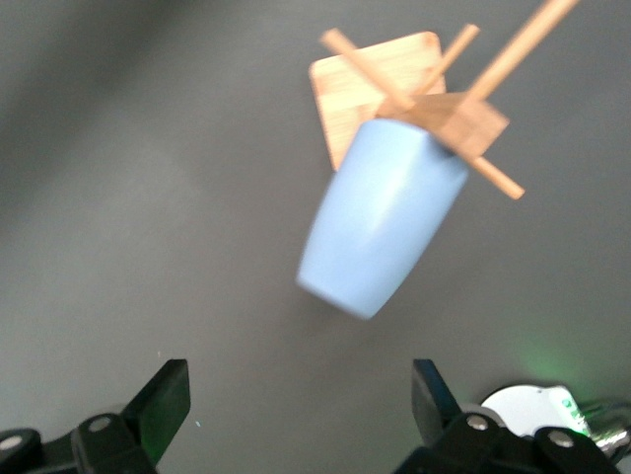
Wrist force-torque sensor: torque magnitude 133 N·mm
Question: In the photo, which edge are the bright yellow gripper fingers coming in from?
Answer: The gripper fingers come in from the bottom edge, but they are black, not bright yellow.

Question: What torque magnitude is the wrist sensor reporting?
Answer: The wrist sensor is reporting a torque magnitude of 133 N·mm.

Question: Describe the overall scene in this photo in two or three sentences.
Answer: A light blue cup and a wooden stand with several pegs are seen against a plain grey surface. Two black gripper fingers reach in from the bottom, and a white object with a green glow is near the lower right corner.

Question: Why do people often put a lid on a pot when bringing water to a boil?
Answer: A lid traps heat and steam, so the water boils faster.

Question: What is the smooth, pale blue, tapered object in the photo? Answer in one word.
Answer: Cup

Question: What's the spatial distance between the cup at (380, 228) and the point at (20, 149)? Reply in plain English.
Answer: The direct distance between the cup at (380, 228) and the point at (20, 149) works out to 0.58 m.

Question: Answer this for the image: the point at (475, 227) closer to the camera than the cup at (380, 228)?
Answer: No

